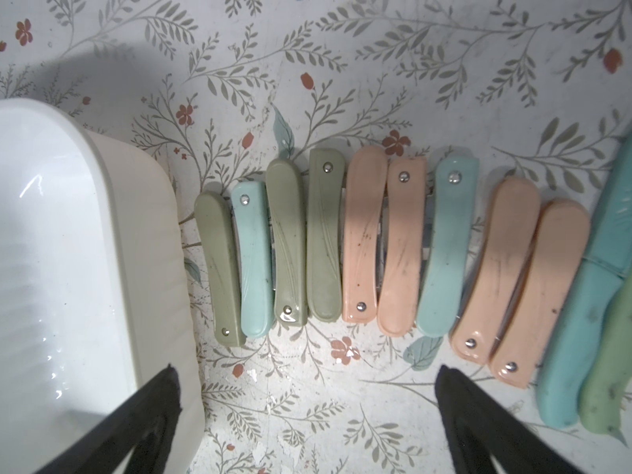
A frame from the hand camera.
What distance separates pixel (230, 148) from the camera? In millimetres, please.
Maybe 175 mm.
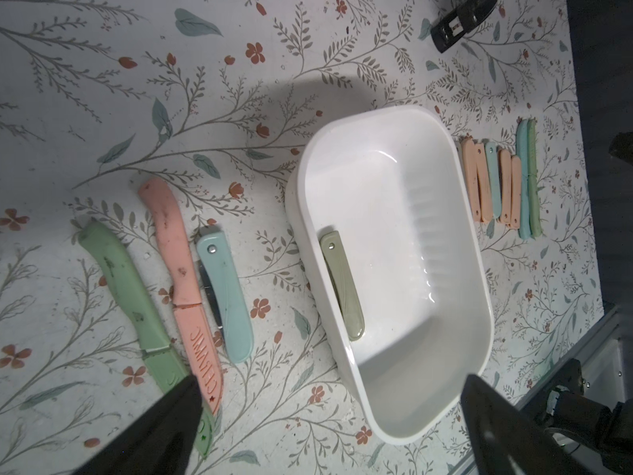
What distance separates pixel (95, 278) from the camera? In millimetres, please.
Maybe 182 mm.
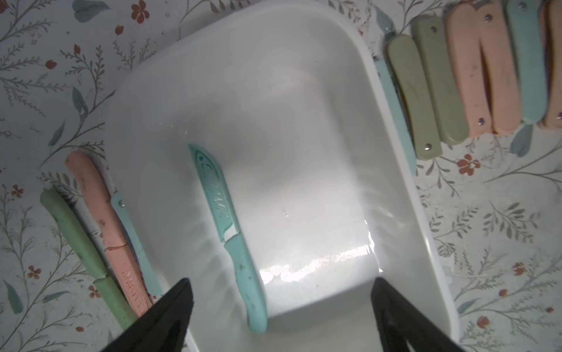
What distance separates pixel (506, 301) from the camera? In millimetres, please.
Maybe 184 mm.
